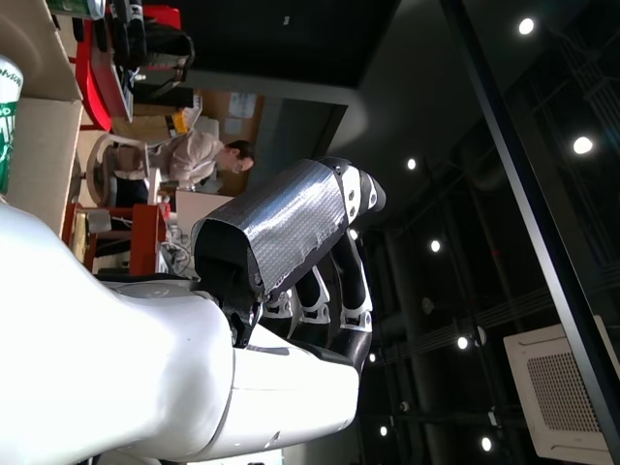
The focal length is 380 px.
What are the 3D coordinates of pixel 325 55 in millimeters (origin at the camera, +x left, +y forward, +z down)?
(-107, 3345, -1576)

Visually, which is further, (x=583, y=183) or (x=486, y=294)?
(x=486, y=294)

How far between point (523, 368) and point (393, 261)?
2.476 m

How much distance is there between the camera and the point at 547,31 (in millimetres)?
3049

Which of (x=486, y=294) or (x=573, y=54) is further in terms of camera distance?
(x=486, y=294)

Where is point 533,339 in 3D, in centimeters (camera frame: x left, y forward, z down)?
(-164.8, 284.7, 77.5)

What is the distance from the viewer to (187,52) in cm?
167.8

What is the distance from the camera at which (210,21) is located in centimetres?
300.5

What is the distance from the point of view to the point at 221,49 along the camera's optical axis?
323.6 centimetres

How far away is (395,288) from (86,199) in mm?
3984

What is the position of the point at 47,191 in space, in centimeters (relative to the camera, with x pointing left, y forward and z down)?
(26.2, 37.7, -4.4)

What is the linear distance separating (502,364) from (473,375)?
17.05 inches

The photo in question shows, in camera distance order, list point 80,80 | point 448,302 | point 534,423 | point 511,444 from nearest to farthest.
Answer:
1. point 80,80
2. point 534,423
3. point 511,444
4. point 448,302

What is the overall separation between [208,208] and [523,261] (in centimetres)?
288.3

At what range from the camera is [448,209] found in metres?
4.481

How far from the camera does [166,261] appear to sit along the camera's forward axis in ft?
4.992

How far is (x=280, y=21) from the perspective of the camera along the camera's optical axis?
3.041 meters

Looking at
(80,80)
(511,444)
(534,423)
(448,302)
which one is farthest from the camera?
(448,302)

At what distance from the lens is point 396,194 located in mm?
5279

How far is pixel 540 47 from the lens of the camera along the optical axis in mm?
3183

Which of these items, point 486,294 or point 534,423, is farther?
point 486,294

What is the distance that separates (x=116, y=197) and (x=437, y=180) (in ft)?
12.034

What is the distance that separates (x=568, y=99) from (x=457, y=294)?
2177mm
